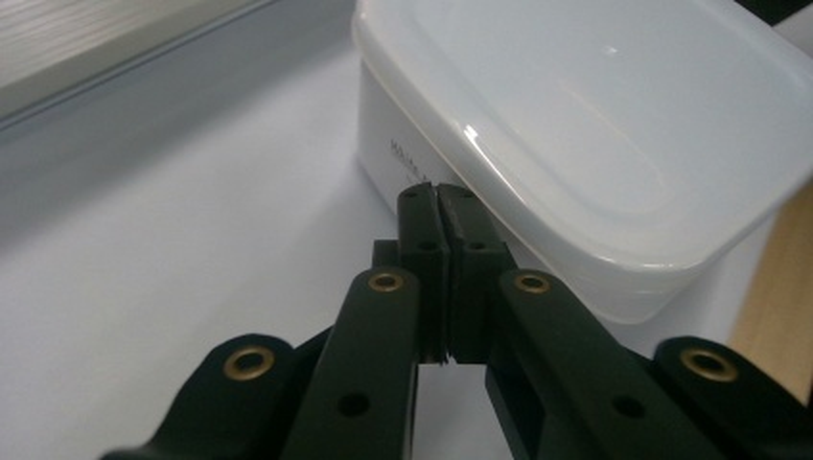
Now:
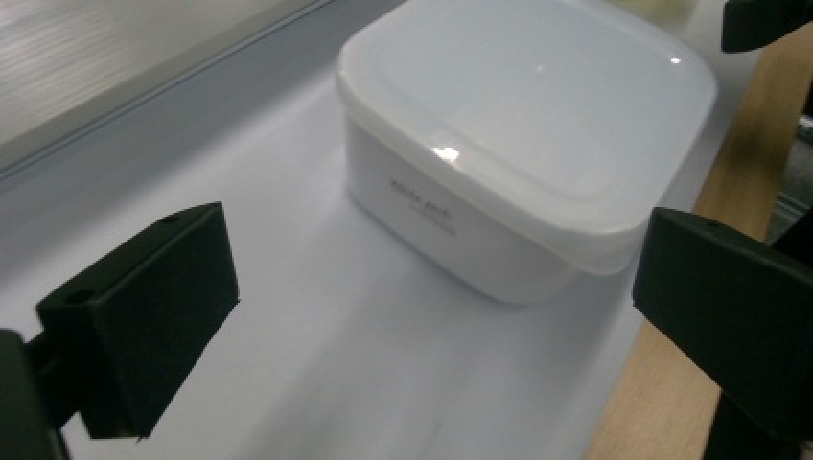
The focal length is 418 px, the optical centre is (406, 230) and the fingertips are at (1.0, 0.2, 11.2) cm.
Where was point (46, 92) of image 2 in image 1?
[56, 31]
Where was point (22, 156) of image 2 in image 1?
[24, 103]
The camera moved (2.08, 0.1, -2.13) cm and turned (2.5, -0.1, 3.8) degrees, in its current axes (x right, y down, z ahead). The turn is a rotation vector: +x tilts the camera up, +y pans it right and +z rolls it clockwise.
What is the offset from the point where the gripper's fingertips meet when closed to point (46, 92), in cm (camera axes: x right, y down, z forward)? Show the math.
In image 1: (56, 31)
Lens distortion: small
With the camera's turn undone = (56, 31) rotated by (-2.5, 0.1, -3.8) degrees = (52, 76)
Disparity in y = 76 − 92 = -16 px
Pixels from centre = 76 − 230 = -154 px
Depth = (focal length × move down − pixels from centre × move ahead) / disparity = (418 × 0.1 − (-154) × (-2.13)) / (-16) = (41.8 − 328.02) / (-16) = -286.22 / (-16) = 17.9 cm
Right of the camera ≈ -15.6 cm
Down from the camera ≈ -6.0 cm
From the fingertips = (right, down, depth) − fingertips = (-15.6, -6.0, 17.9) − (1.0, 0.2, 11.2) = (-16.6, -6.2, 6.7) cm
Between the fingers? no
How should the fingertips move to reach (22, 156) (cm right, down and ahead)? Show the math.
In image 1: (24, 103)
Lens distortion: small
With the camera's turn undone = (24, 103) rotated by (-2.5, 0.1, -3.8) degrees = (23, 148)
Disparity in y = 148 − 156 = -8 px, too small to triangulate
Depth ≈ 16.6 cm
Right of the camera ≈ -15.4 cm
Down from the camera ≈ -3.0 cm
From the fingertips = (right, down, depth) − fingertips = (-15.4, -3.0, 16.6) − (1.0, 0.2, 11.2) = (-16.4, -3.2, 5.4) cm
Between the fingers? no
